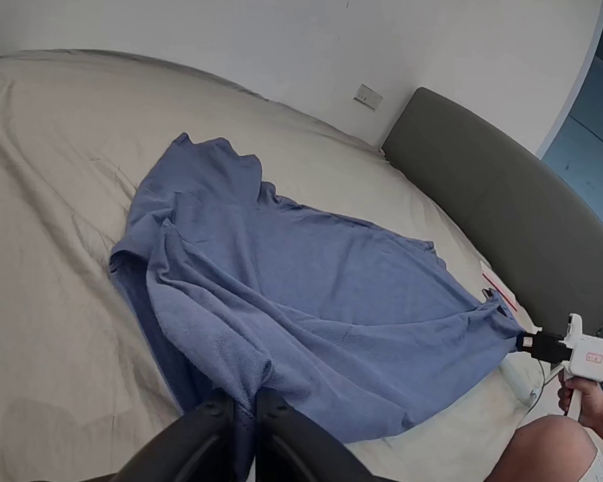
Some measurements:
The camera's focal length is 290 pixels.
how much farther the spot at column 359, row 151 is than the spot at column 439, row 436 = 1.011 m
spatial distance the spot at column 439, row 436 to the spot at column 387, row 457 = 0.096 m
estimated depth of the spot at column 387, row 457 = 0.211 m
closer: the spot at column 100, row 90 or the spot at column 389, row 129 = The spot at column 100, row 90
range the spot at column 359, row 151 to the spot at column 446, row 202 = 0.484 m
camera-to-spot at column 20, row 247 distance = 0.165 m
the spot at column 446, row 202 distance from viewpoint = 1.297 m
